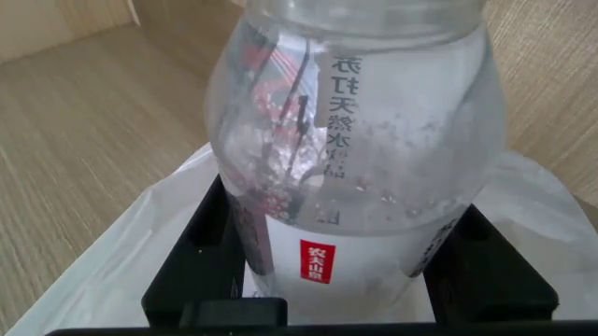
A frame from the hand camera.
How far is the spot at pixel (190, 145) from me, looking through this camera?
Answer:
290 mm.
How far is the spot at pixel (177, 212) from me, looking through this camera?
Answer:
244 mm.
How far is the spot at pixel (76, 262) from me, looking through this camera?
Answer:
216 mm.
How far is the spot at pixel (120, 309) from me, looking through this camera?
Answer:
196 mm.
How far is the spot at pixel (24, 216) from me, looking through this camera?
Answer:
237 mm.
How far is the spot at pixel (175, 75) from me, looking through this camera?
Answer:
356 mm.
